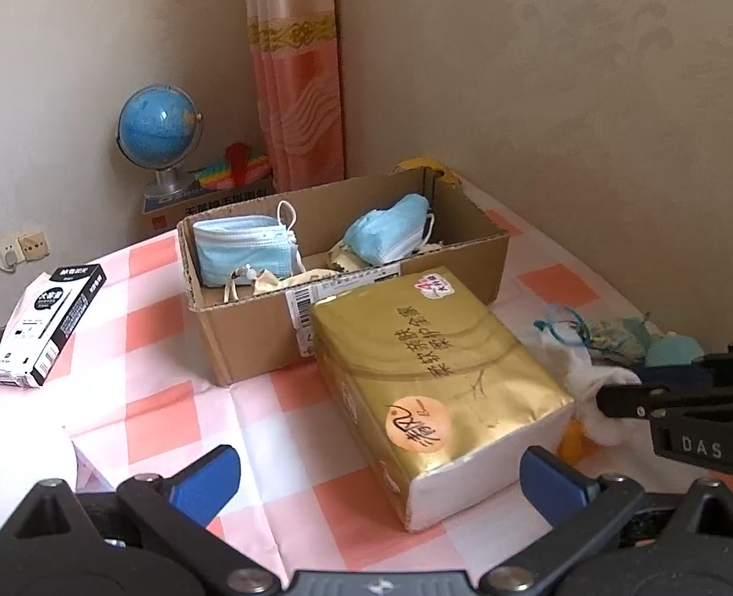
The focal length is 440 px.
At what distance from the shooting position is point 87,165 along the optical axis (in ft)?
3.335

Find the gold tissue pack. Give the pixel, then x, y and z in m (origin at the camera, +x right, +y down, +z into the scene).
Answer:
(433,379), at (0.032, 0.039, 0.209)

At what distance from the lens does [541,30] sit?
0.348m

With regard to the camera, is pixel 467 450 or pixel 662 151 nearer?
pixel 467 450

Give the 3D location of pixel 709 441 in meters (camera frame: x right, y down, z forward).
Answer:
(0.128, 0.049, 0.122)

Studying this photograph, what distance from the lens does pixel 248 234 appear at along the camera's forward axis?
1.097 feet

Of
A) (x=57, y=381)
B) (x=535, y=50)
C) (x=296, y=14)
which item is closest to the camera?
(x=57, y=381)

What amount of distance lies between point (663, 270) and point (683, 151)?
10.2 centimetres

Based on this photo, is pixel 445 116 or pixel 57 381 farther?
pixel 445 116

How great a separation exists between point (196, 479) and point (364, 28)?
780 mm

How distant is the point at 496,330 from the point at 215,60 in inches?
45.03

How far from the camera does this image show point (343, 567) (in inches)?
7.50

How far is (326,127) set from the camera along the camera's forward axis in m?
0.869

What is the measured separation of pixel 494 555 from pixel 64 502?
0.647ft

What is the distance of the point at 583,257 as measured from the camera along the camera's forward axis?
397 mm

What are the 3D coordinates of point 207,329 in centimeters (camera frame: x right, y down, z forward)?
(-9.5, 1.8, 25.3)

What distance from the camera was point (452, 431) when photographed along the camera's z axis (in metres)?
0.186

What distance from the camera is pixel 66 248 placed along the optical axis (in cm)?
110.2
